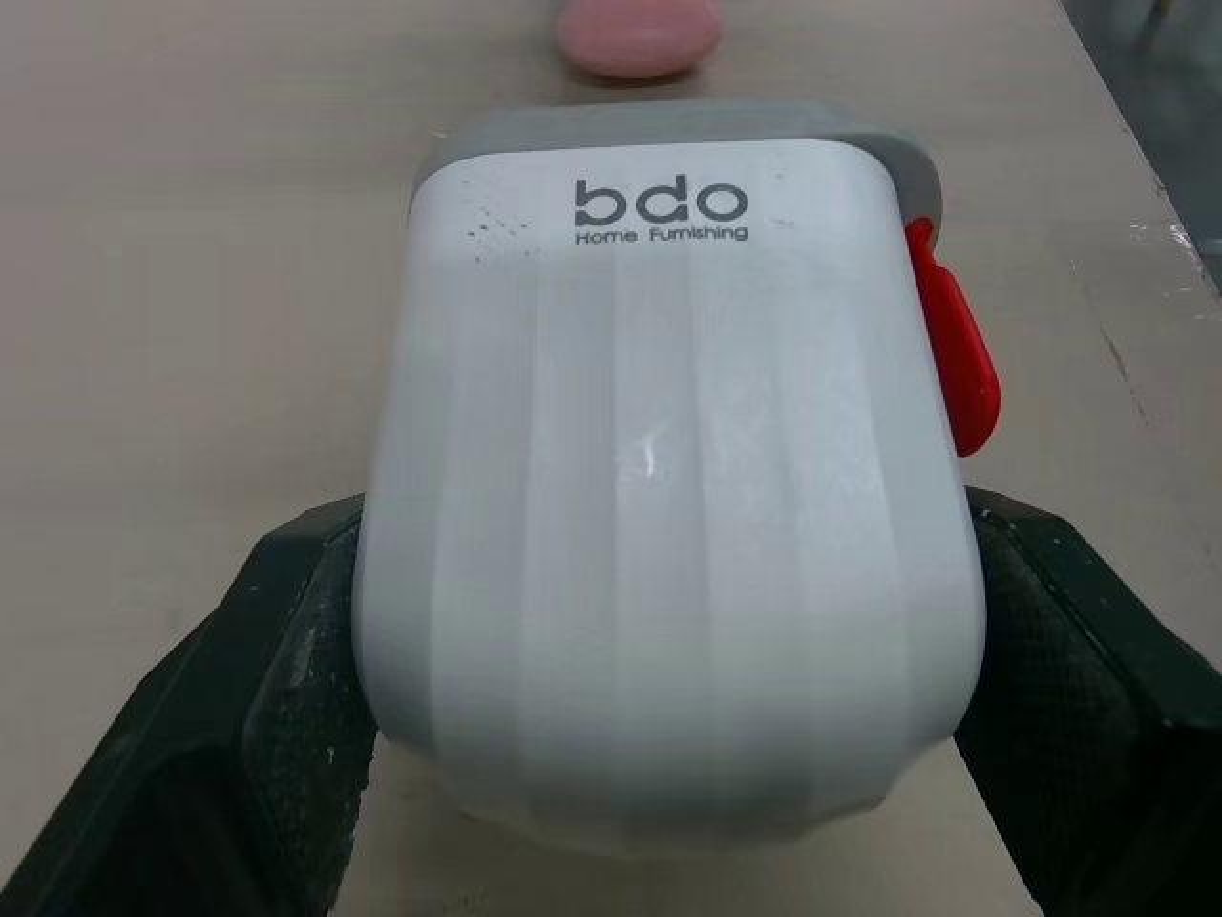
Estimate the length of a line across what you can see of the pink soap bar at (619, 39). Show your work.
Physical size ≈ 4.7 cm
Endpoints: (558, 39), (718, 39)
Size in pixels = 718 - 558 = 160 px
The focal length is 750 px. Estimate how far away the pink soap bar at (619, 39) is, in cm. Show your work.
Depth = focal length · physical size / size in pixels = 750 · 4.7 / 160 = 22.0 cm
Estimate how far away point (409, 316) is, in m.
0.084
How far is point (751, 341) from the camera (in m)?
0.076
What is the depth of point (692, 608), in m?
0.063
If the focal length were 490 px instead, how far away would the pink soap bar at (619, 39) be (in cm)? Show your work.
Depth = focal length · physical size / size in pixels = 490 · 4.7 / 160 = 14.4 cm
